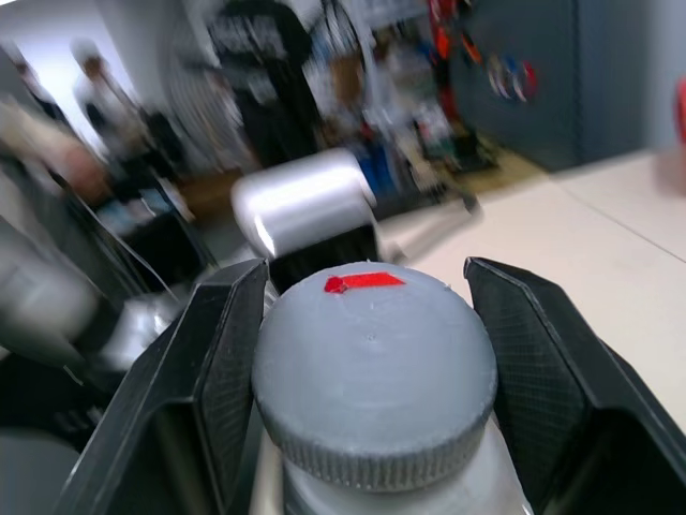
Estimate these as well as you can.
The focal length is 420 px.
The spot at [38, 295] or the lid located at [376, 361], which one's closer?
(1) the spot at [38, 295]
(2) the lid located at [376, 361]
2
Please determine whether the spot at [392, 334] is closer to the camera than the spot at [285, 253].
(1) Yes
(2) No
1
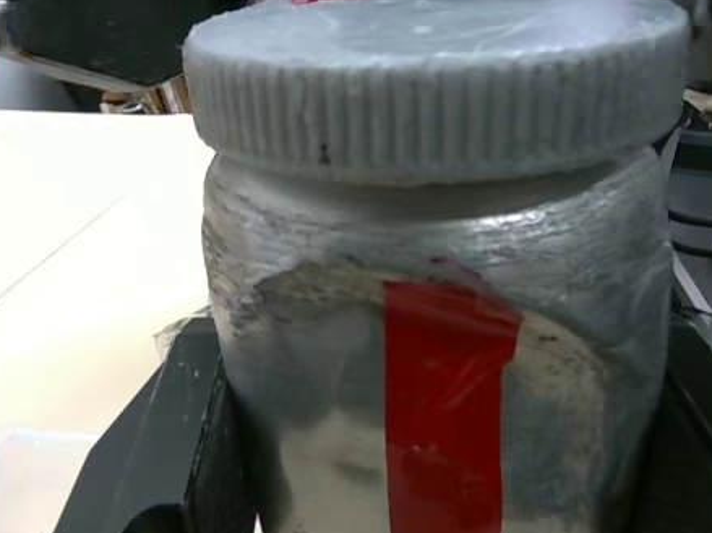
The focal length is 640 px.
The spot at [38, 41] or the spot at [524, 157], which one's closer?
(1) the spot at [38, 41]
(2) the spot at [524, 157]
2
Please determine whether the spot at [484, 511] is closer to the camera than the spot at [132, 190].
(1) No
(2) Yes
2
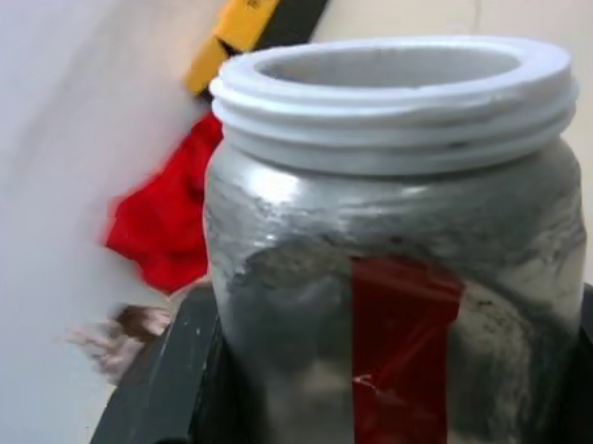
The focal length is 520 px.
The spot at [319, 411] or the spot at [169, 222], which one's closer?
(1) the spot at [169, 222]
(2) the spot at [319, 411]
2
